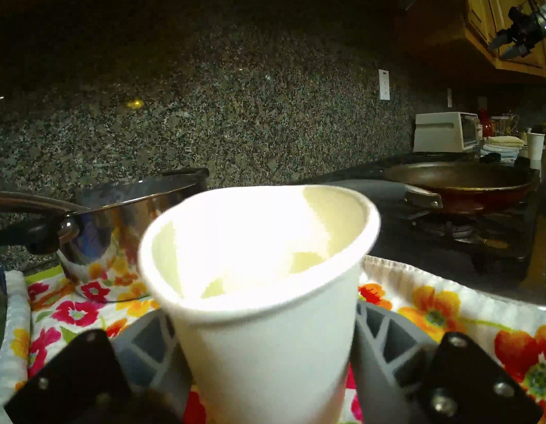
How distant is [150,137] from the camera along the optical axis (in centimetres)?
47.1

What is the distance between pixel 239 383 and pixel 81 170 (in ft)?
1.606

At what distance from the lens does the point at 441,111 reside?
1.317m

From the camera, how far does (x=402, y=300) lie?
197mm

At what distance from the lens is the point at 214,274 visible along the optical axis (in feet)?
0.353

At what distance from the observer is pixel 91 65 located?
1.267 feet

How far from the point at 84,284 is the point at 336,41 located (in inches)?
34.30

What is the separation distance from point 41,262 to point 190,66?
47.1cm

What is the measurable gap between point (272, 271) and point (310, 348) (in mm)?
57

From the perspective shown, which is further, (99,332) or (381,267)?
(381,267)

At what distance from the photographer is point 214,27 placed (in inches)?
20.02

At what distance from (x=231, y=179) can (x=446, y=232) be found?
0.454m

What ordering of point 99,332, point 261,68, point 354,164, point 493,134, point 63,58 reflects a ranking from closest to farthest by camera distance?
point 99,332 < point 63,58 < point 261,68 < point 354,164 < point 493,134

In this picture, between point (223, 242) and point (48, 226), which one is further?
point (48, 226)

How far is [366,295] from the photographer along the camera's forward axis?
0.211 metres

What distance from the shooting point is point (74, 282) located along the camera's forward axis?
244 millimetres

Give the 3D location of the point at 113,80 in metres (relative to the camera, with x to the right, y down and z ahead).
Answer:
(-0.287, -0.240, 0.414)

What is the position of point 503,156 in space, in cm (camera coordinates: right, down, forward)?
(83.6, -21.2, 78.3)

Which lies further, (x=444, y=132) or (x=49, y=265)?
(x=444, y=132)

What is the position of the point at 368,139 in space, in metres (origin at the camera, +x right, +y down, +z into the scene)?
(0.352, -0.268, 0.908)

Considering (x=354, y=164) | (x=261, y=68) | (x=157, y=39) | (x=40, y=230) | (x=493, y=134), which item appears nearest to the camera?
(x=40, y=230)

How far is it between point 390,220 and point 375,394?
282mm

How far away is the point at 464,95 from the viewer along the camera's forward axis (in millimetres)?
1568
